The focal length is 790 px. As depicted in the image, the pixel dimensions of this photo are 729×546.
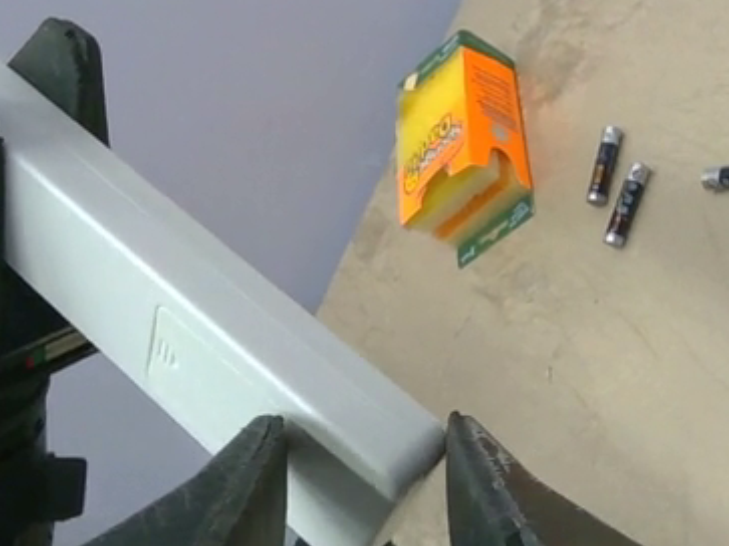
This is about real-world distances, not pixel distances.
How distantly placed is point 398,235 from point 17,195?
0.438m

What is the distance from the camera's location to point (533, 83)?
0.516m

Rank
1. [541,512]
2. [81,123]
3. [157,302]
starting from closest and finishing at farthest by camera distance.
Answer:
[541,512] → [157,302] → [81,123]

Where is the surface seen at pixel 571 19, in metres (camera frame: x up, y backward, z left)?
(0.158, -0.504, -0.129)

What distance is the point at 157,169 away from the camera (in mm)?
620

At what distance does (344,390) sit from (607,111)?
1.150 feet

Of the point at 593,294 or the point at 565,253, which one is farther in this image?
the point at 565,253

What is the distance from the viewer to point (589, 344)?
396 millimetres

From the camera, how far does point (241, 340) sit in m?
0.147

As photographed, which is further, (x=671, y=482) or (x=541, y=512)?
(x=671, y=482)

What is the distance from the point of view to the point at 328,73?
646mm

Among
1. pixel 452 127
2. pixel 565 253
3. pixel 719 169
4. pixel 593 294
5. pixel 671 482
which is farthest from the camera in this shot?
pixel 452 127

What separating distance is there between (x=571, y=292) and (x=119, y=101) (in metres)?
0.366

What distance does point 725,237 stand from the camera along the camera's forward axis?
349 mm

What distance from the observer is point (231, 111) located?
627mm

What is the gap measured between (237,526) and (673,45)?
0.401 metres

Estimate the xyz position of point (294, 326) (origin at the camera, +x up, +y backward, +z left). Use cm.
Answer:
(-1.0, -15.2, 1.3)

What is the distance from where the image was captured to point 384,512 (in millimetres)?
137

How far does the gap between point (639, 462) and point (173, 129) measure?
1.403ft

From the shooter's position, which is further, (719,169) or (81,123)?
(719,169)

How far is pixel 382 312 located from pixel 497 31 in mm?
217

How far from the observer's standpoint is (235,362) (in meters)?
0.147

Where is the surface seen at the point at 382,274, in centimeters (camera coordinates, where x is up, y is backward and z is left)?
(-0.2, -60.0, -1.4)
